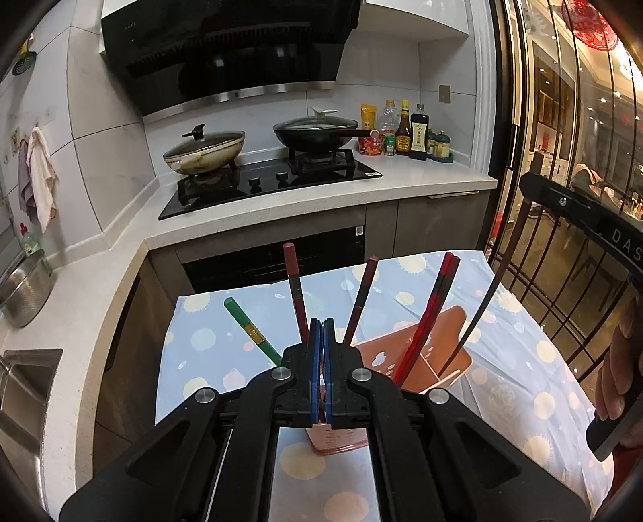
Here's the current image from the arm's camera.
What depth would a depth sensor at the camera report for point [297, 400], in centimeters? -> About 6.9 cm.
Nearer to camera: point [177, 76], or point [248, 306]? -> Point [248, 306].
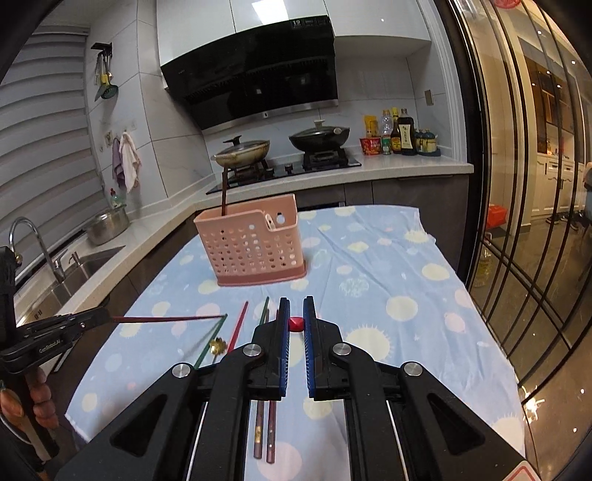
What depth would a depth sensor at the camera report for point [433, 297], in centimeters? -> About 30.9 cm.
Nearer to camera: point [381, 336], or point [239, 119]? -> Point [381, 336].
